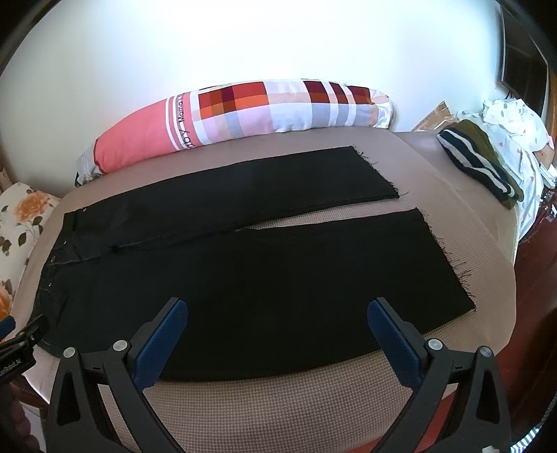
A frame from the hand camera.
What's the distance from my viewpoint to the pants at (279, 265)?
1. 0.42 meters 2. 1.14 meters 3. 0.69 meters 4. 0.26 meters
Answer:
4
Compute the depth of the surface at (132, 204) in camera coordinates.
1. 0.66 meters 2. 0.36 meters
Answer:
2
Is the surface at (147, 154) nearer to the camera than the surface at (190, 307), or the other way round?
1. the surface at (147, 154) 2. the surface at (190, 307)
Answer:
2
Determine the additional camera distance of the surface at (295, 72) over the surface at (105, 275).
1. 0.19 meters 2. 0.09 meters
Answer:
1
